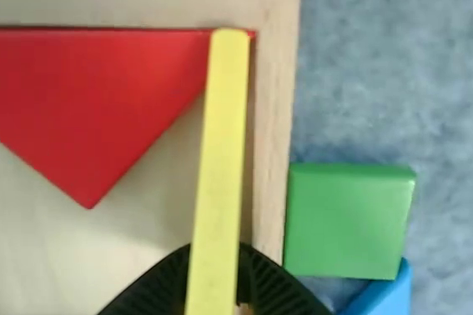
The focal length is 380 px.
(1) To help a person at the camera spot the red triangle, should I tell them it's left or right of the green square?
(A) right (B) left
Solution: B
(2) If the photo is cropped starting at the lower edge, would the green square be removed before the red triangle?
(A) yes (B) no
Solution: A
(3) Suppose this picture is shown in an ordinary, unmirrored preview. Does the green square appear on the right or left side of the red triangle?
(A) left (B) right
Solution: B
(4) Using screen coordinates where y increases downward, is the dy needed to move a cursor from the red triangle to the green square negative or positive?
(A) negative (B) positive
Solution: B
